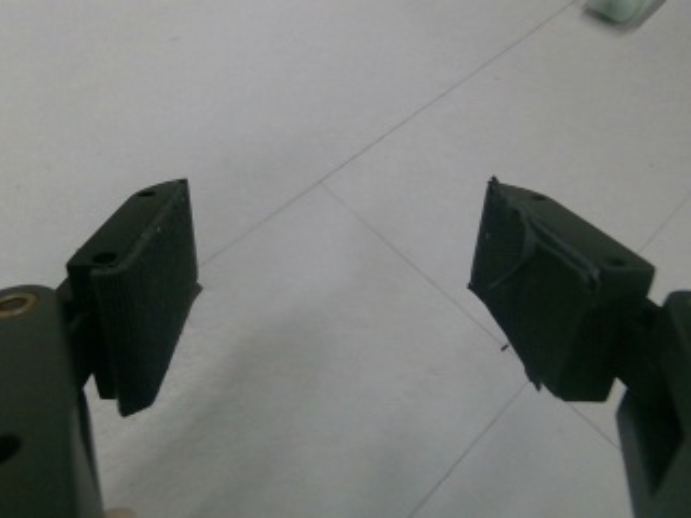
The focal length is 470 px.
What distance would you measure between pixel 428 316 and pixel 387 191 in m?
0.05

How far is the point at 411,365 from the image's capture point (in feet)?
0.46

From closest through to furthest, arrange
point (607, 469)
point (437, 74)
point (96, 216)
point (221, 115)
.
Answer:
point (607, 469) < point (96, 216) < point (221, 115) < point (437, 74)

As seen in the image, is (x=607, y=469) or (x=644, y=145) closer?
(x=607, y=469)

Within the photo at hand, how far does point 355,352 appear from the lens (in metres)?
0.14

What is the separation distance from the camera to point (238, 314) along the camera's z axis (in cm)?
14.0

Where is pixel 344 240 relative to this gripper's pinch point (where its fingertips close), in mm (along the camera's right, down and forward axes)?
(4, -2, 50)

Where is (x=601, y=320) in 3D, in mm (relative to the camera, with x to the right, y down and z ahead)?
(41, 10, 79)

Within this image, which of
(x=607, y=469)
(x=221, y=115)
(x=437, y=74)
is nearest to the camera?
(x=607, y=469)

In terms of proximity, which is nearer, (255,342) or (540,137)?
(255,342)

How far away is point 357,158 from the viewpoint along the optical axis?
175mm

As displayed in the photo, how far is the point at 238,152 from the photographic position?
0.17 m

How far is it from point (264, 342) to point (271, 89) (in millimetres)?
107

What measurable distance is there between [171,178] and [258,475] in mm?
104

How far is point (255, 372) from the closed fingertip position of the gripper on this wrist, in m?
0.05

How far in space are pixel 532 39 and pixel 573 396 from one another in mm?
184

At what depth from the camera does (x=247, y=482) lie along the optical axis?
11.8cm

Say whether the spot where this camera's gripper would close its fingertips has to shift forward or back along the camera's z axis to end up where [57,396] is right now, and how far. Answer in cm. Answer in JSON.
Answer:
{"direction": "back", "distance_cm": 5.2}

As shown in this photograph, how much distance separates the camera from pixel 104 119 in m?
0.17

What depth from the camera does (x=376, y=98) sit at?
0.19 metres

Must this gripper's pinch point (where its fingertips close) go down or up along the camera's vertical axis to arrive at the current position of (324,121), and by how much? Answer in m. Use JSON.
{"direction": "up", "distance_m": 0.049}

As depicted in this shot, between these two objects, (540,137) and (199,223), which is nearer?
(199,223)

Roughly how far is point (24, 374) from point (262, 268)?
0.09 m

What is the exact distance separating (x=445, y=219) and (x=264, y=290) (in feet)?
0.22

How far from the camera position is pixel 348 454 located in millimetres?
125

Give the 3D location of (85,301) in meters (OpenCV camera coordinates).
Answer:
(-0.043, 0.007, 0.074)

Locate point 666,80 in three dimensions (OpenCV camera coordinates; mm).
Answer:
(135, -75, 209)
